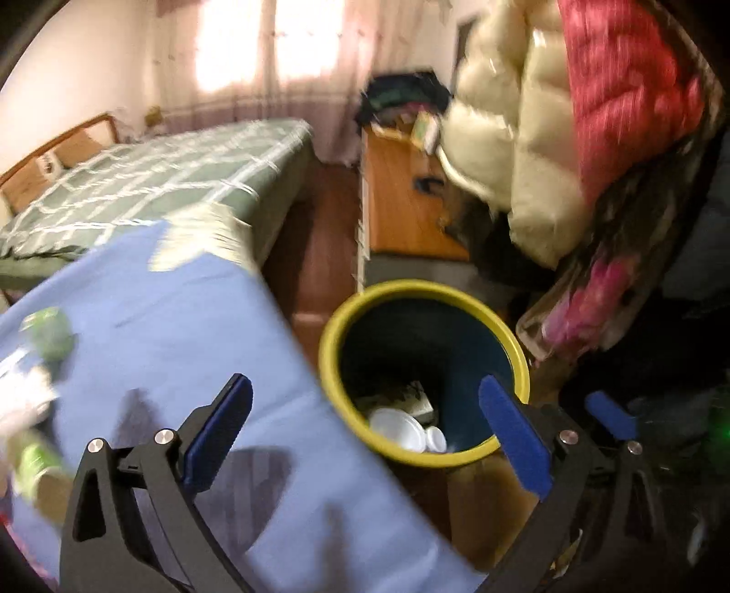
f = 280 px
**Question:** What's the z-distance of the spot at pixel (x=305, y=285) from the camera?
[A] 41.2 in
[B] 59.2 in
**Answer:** B

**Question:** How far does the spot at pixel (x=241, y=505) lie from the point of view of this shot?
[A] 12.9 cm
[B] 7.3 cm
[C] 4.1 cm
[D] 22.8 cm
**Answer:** A

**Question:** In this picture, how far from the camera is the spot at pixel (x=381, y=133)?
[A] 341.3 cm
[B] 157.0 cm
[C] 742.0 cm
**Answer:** B

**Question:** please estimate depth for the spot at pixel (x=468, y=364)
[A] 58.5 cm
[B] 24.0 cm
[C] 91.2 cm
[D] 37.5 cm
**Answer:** D

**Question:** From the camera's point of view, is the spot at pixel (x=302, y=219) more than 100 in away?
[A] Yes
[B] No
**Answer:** B

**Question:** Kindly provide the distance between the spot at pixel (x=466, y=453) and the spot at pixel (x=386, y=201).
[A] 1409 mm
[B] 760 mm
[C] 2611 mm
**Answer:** B

